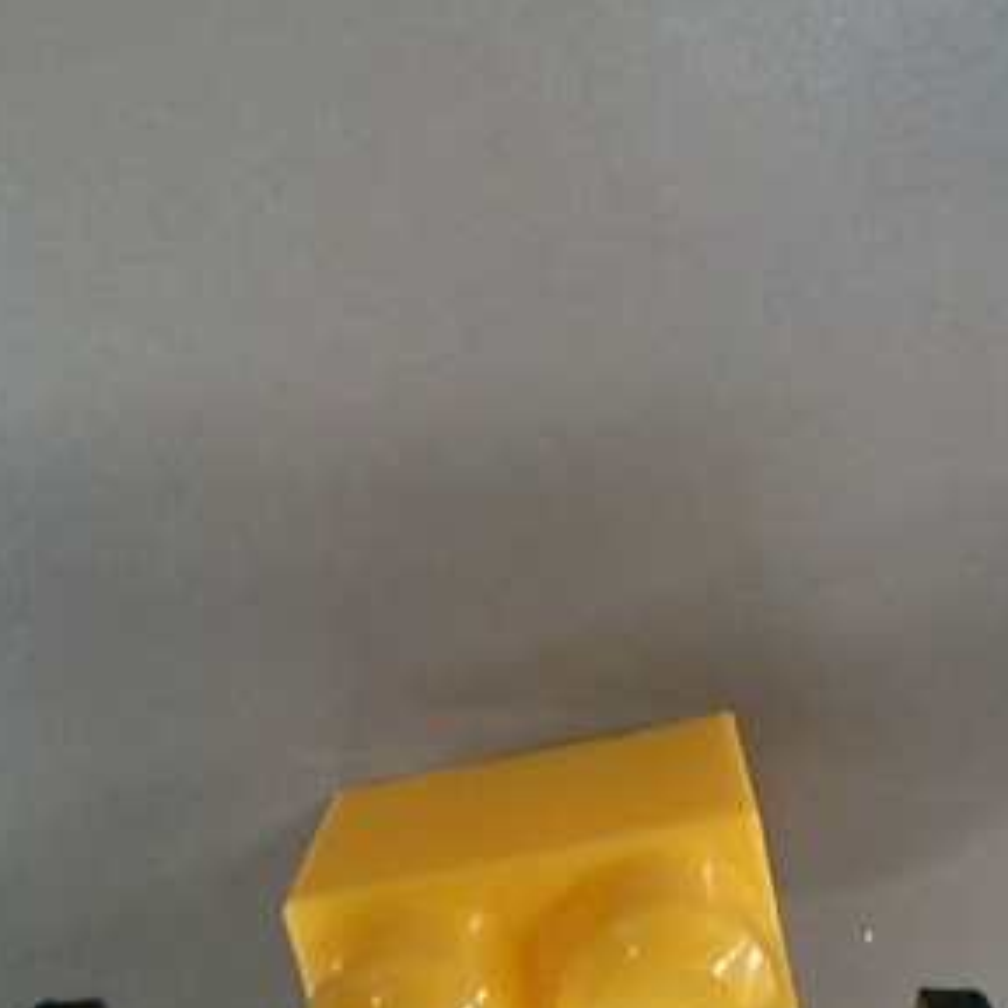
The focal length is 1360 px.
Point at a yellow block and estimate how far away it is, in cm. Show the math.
Position in the image: (519, 915)
Opposite edges: (311, 991), (774, 897)
Span in the image = sqrt((774 - 311)**2 + (991 - 897)**2) = 472 px
Real span ~ 5.8 cm
Distance = focal length * real span / span in the image = 1360 * 5.8 / 472 = 16.7 cm
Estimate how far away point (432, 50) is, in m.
0.186
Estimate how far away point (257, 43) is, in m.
0.186
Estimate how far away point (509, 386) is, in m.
0.196
